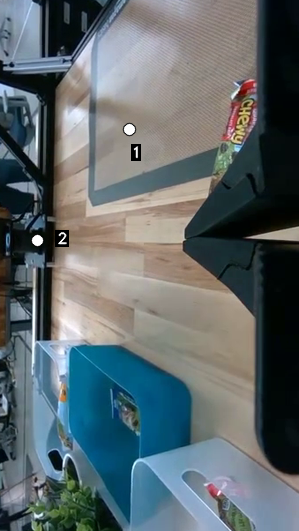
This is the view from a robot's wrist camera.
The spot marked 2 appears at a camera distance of 69.0 cm.
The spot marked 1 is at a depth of 40.5 cm.
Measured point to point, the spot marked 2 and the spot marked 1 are 39.7 cm apart.
